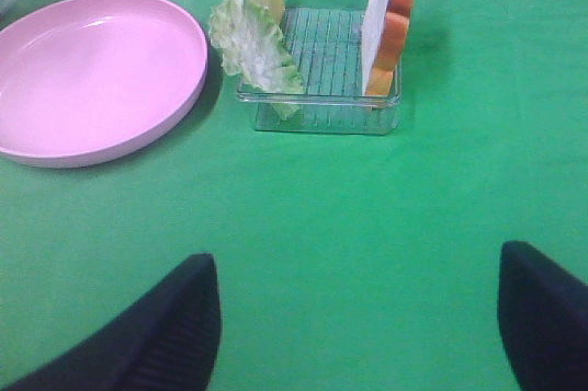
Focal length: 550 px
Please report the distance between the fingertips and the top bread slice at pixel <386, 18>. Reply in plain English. Distance from the fingertips to the top bread slice at pixel <386, 18>: 0.320 metres.
